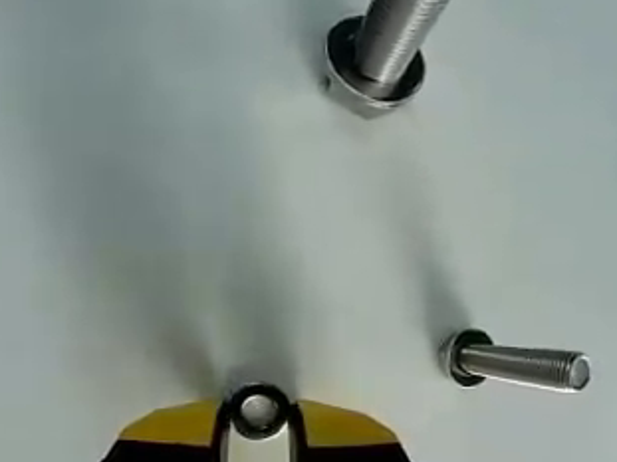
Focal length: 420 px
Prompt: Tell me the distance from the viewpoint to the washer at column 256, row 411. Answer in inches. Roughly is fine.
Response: 5

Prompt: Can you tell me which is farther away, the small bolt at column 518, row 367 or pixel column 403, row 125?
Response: pixel column 403, row 125

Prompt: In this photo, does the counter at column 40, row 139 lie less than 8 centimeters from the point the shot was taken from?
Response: nope

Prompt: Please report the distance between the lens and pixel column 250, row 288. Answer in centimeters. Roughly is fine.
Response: 13

